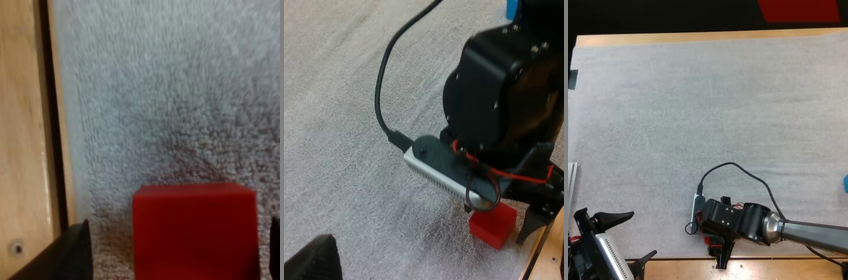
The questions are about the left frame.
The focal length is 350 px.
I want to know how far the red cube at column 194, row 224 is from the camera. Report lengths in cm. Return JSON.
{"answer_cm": 10.8}
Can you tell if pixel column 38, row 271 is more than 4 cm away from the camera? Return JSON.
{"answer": true}
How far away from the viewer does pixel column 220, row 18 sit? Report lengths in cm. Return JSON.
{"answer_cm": 15.0}
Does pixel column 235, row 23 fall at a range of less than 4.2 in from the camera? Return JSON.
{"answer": false}
